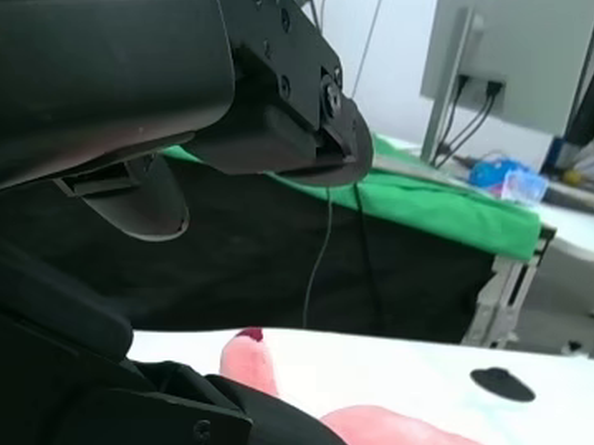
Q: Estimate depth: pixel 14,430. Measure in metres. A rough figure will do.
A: 0.09 metres
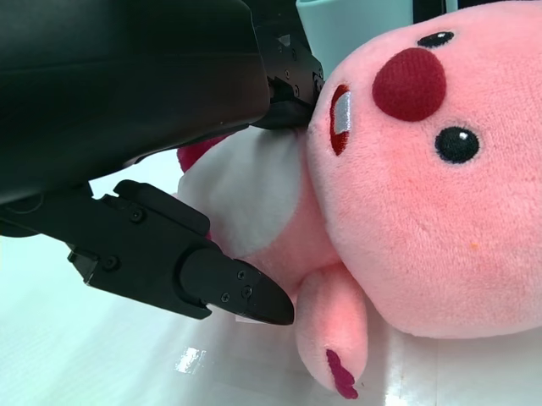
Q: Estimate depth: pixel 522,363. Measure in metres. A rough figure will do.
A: 0.12 metres
